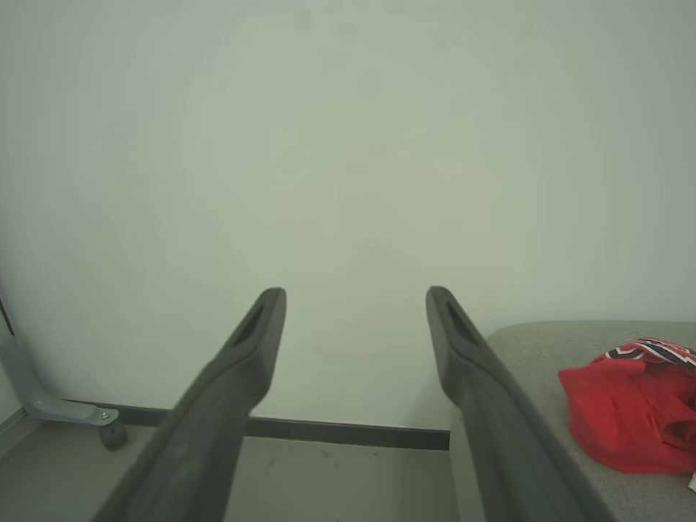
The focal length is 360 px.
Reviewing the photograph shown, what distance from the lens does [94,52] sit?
0.532 m

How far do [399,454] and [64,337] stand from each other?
70.8 cm

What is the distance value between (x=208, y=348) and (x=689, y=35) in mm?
835

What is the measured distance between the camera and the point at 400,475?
24.15 inches

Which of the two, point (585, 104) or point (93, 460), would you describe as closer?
point (585, 104)

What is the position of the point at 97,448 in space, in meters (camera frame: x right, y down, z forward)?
(-0.511, 0.381, 0.710)

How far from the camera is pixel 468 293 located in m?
0.544

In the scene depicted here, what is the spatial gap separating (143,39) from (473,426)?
0.635 metres

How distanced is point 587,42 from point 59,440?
114.0cm

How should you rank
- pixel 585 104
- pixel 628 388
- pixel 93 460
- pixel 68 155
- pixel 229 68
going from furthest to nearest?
pixel 93 460, pixel 68 155, pixel 229 68, pixel 585 104, pixel 628 388

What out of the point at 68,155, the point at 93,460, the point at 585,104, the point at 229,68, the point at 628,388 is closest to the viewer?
the point at 628,388

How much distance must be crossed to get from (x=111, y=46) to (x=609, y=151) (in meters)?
0.691

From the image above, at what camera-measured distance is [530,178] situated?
476 mm

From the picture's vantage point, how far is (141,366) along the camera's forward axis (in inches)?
28.12

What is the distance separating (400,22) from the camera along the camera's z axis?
45.2 cm

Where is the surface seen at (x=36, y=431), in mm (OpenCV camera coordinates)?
(-675, 367, 755)

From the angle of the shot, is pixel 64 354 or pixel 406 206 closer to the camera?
pixel 406 206

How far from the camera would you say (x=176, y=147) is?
0.557m

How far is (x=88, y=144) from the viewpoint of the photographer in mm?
581

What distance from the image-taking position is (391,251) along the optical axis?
0.547 m

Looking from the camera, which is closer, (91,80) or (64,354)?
(91,80)

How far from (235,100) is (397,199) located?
0.866 ft

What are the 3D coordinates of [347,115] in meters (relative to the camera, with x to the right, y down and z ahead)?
(0.000, -0.197, 0.498)
